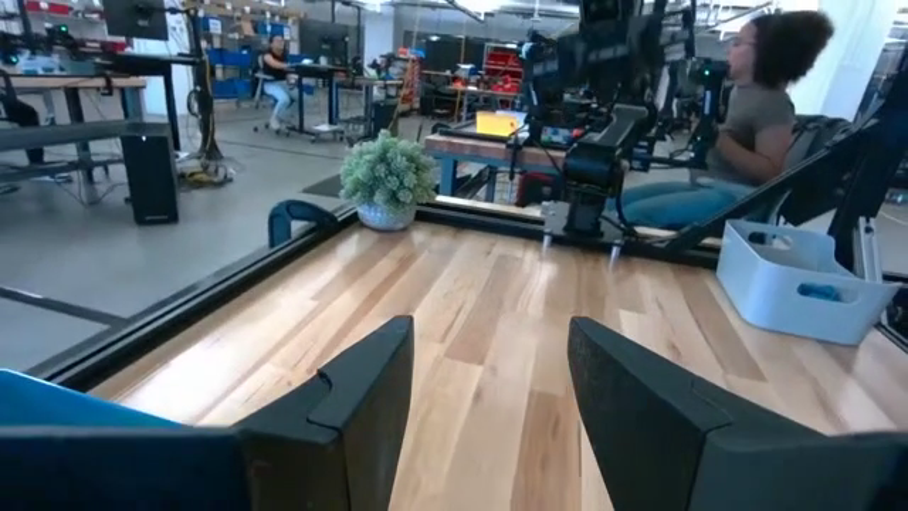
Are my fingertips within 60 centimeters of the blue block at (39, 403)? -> Yes
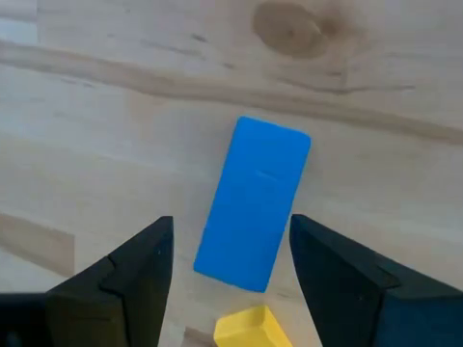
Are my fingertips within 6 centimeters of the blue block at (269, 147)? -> Yes
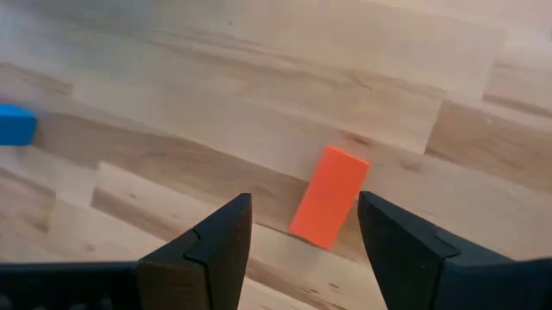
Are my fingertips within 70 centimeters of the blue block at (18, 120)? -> Yes
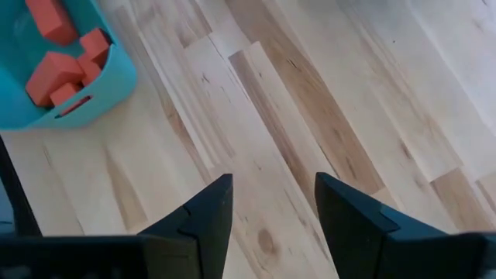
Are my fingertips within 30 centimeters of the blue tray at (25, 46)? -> No
